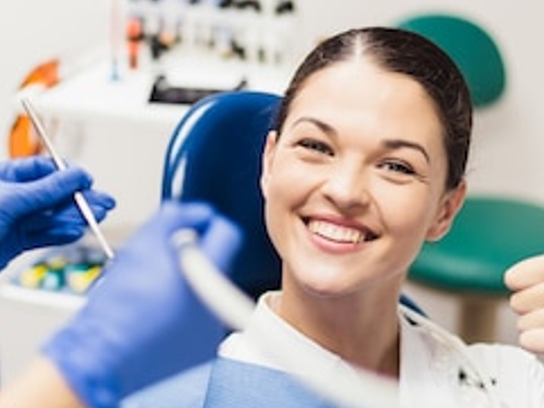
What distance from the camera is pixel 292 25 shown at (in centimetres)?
298

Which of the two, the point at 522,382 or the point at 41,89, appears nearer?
the point at 522,382

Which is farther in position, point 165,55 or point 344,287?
point 165,55

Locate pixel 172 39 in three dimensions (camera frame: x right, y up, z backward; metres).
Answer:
(-0.19, 0.31, -2.93)

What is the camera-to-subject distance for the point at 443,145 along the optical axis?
1652 mm

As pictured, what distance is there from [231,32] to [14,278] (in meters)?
0.63

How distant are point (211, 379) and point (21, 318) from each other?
1.68m

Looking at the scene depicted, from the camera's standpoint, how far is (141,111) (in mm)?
2695

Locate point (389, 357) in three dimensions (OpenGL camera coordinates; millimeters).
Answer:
(134, -176, -1752)

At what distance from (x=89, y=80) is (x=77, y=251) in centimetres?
34

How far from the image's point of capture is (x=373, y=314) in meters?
1.70

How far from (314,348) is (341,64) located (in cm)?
31

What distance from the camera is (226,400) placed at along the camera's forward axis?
1.68 metres

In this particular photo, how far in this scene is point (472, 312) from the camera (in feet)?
10.6

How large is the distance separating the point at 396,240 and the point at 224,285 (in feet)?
2.27

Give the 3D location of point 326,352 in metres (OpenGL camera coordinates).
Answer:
(0.06, -0.16, -1.67)

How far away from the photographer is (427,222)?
1634 millimetres

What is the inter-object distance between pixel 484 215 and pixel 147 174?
28.5 inches

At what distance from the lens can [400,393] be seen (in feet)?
5.60

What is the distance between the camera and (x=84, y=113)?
8.95ft
